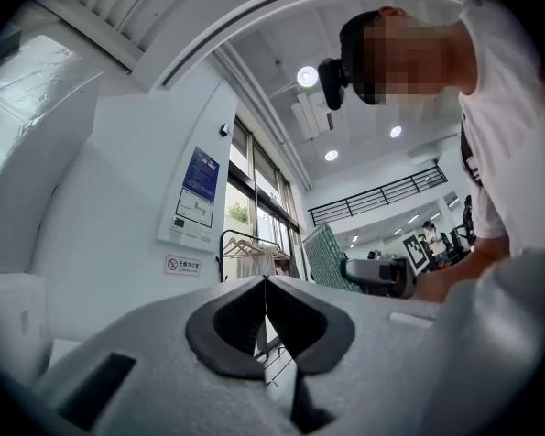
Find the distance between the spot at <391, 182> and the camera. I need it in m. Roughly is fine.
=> 4.66 m.
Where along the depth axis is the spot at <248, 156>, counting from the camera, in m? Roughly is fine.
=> 2.92 m.
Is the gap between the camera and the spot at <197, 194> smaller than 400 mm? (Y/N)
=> N.
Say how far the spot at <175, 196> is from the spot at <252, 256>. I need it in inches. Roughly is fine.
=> 35 in.
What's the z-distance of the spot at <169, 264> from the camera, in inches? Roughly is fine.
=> 26 in.
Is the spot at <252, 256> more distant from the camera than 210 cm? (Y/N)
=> N.
